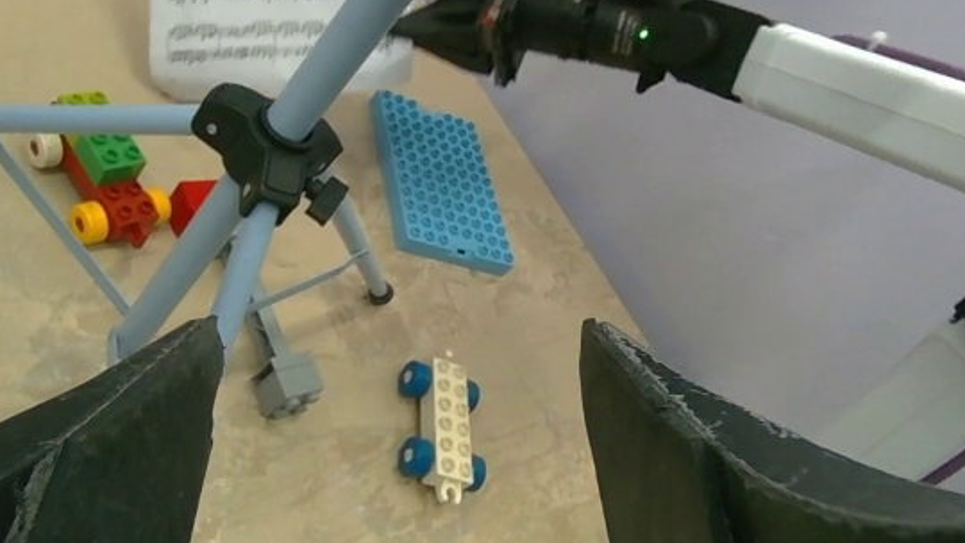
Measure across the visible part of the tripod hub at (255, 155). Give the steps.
Actual span ≈ 7.0 cm
Edges: (192, 128), (346, 196)
Span in the image = √((346 - 192)² + (196 - 128)²) = 168 px
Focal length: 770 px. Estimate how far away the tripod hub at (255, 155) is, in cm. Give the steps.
Depth = focal length · actual span / span in the image = 770 · 7.0 / 168 = 32.1 cm
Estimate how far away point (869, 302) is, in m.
0.720
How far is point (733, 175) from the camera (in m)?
0.793
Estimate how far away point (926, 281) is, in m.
0.687
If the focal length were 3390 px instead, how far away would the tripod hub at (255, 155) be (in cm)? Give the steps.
Depth = focal length · actual span / span in the image = 3390 · 7.0 / 168 = 141.2 cm
